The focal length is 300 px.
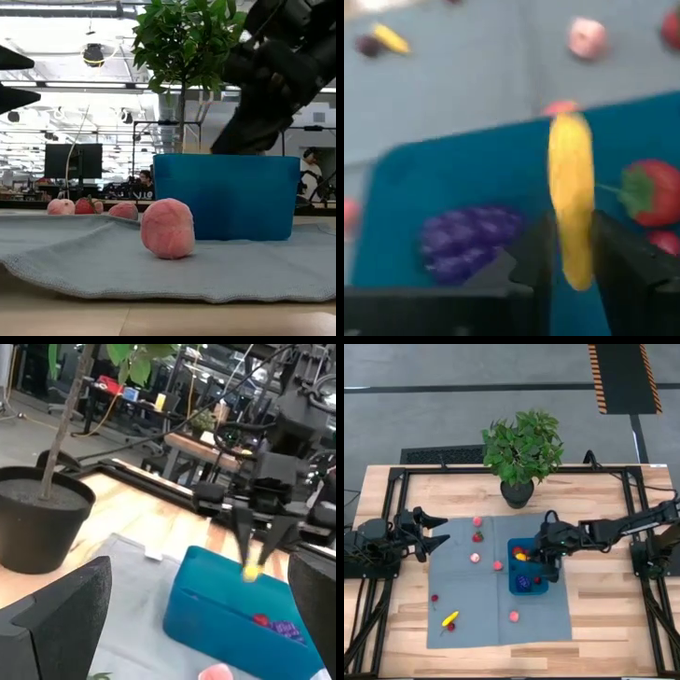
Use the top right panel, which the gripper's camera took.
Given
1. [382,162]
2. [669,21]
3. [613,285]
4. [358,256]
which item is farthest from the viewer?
[669,21]

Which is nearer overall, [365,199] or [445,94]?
[365,199]

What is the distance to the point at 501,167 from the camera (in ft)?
0.62

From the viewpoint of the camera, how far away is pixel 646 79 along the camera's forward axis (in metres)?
0.23

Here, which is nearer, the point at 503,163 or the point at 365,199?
the point at 365,199

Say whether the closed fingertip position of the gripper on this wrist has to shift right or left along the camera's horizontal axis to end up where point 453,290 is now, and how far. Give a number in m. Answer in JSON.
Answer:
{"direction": "left", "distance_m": 0.029}

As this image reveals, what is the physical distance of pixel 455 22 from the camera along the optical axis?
1.101 feet

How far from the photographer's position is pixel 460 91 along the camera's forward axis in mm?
281

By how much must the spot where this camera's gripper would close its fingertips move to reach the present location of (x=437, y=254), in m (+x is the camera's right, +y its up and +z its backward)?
(-0.060, -0.025, -0.052)

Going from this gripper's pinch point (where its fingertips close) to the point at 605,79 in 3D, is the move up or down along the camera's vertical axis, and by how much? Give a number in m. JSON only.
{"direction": "up", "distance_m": 0.091}

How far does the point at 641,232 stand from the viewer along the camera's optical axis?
178 mm

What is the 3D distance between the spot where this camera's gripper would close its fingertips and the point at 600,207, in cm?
9.2

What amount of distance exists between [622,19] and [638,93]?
0.09 m

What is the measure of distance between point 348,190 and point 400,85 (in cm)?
11.2

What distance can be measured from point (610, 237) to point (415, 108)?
0.804 ft

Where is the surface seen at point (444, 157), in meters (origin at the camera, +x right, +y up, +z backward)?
(-0.039, 0.006, -0.181)

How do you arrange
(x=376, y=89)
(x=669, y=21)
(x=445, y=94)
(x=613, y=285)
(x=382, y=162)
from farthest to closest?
(x=376, y=89)
(x=445, y=94)
(x=669, y=21)
(x=382, y=162)
(x=613, y=285)

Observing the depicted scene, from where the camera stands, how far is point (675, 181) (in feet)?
0.50

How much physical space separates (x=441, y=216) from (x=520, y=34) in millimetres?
206

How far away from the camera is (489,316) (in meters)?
0.04

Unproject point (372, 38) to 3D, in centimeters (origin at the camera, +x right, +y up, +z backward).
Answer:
(-15.0, 14.1, -34.3)

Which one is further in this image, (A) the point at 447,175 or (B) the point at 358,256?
(A) the point at 447,175

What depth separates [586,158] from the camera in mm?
105

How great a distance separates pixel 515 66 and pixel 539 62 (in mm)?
23

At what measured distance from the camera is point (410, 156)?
17.9 cm

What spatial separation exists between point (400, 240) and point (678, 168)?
16.5 centimetres

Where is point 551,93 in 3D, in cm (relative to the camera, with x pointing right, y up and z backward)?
(3.3, 6.2, -25.1)
